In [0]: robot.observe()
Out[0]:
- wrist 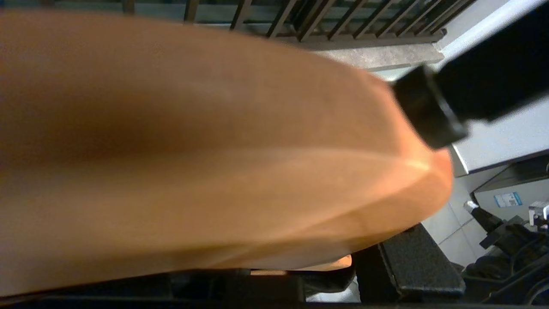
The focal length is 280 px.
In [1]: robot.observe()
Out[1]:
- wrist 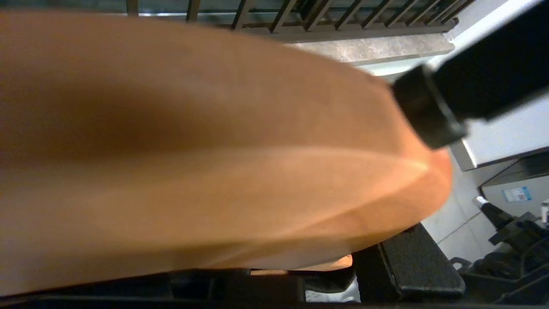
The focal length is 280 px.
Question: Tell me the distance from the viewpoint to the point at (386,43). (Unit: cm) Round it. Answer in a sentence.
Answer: Measured from the camera, the point at (386,43) is 113 centimetres away.

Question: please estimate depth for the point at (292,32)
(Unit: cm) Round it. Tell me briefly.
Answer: The depth of the point at (292,32) is 88 centimetres.

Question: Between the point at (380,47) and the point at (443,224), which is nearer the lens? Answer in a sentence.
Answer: Comparing the point at (443,224) with the point at (380,47), the nearer to the camera is the point at (380,47).

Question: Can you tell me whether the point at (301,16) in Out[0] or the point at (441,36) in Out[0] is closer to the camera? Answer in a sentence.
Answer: In the depth comparison of the point at (301,16) in Out[0] and the point at (441,36) in Out[0], the closer one is the point at (301,16) in Out[0].

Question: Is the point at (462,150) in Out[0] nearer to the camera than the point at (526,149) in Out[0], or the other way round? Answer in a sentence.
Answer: Between the point at (462,150) in Out[0] and the point at (526,149) in Out[0], the nearer to the camera turns out to be the point at (526,149) in Out[0].

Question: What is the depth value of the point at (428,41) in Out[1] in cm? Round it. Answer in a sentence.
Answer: The point at (428,41) in Out[1] is at a depth of 126 centimetres.

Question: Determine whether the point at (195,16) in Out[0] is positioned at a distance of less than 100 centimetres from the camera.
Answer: yep

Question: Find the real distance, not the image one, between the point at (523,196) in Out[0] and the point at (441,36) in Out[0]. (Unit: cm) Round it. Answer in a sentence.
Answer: Taking depth into account, the point at (523,196) in Out[0] and the point at (441,36) in Out[0] are 83 centimetres apart.

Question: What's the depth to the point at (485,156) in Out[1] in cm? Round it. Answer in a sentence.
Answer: Along the camera's viewing axis, the point at (485,156) in Out[1] is 140 centimetres out.

